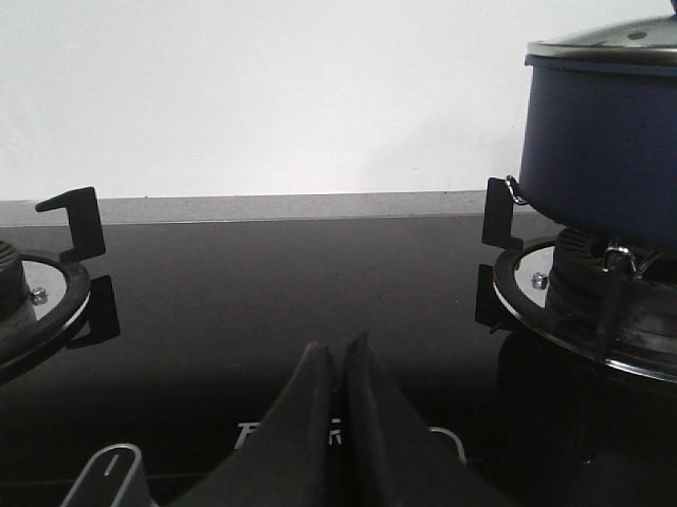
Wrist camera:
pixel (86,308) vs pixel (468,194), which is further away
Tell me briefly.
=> From the camera's viewpoint, the farther of pixel (86,308) and pixel (468,194) is pixel (468,194).
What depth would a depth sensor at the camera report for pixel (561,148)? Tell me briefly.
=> The depth of pixel (561,148) is 27.2 cm.
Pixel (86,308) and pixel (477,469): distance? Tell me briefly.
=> Measured point to point, pixel (86,308) and pixel (477,469) are 25.5 cm apart.
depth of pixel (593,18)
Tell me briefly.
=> Pixel (593,18) sits 51.7 cm from the camera.
